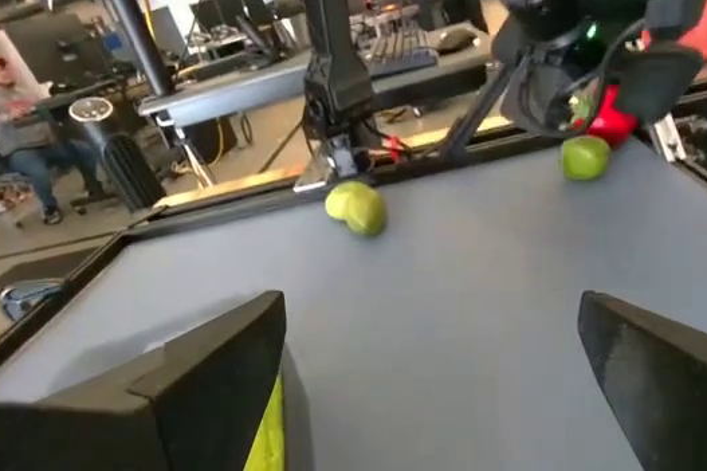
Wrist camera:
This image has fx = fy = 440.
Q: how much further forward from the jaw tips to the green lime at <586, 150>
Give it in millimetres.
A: Roughly 358 millimetres ahead of the tips.
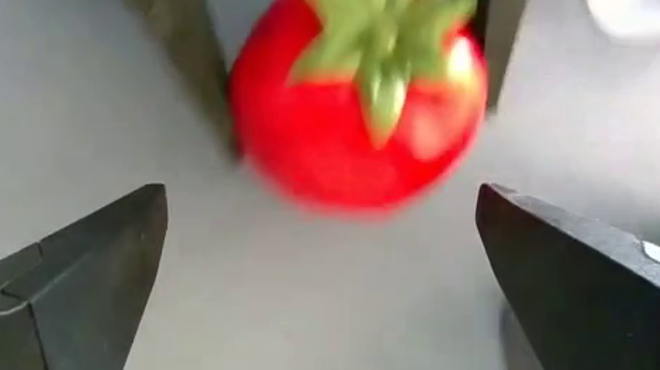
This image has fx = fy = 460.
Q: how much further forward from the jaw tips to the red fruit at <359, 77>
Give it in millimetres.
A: Roughly 5 millimetres ahead of the tips.
